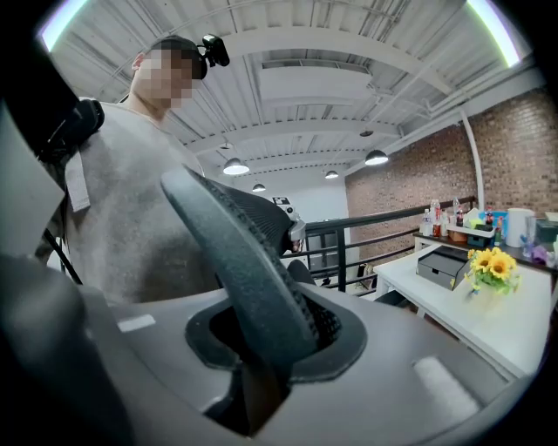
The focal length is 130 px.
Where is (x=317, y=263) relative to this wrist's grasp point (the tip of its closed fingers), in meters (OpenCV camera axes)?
(2.108, 2.397, 6.991)

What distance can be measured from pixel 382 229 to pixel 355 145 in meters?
3.105

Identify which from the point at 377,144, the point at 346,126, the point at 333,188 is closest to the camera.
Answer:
the point at 346,126

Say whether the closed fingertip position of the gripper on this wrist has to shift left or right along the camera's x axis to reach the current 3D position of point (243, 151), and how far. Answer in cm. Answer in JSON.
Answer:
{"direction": "left", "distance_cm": 109.7}

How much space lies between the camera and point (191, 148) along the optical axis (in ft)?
8.350

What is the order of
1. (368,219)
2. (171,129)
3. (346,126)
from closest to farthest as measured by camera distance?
(368,219), (171,129), (346,126)

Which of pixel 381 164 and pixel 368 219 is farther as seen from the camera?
pixel 381 164

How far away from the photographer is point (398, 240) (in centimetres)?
335.0

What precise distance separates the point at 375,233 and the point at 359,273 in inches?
81.67

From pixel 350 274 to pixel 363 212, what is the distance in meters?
3.258

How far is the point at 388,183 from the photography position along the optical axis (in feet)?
11.273

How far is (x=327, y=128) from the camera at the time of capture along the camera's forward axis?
8.008 feet

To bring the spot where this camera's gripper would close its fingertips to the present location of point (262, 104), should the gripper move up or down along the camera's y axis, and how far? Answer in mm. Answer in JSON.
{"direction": "up", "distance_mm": 2068}

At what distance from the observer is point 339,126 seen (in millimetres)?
2425

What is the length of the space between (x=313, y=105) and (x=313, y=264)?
7017 mm

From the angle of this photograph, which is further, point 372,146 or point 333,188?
point 333,188

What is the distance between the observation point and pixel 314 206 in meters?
5.942

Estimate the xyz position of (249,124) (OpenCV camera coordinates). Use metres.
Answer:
(-0.643, -2.015, 2.377)

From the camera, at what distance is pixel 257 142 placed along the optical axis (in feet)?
10.663

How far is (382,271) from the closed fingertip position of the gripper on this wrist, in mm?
719

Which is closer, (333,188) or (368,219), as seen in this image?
(368,219)

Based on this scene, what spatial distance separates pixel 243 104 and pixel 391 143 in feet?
13.523

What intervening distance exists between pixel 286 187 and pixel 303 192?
81.6 centimetres

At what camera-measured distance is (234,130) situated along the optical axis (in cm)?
248.5

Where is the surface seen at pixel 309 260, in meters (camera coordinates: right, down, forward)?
(1.619, 2.247, 6.996)

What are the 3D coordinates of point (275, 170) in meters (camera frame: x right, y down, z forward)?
(-0.207, -2.272, 5.789)

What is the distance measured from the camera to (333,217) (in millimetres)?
5984
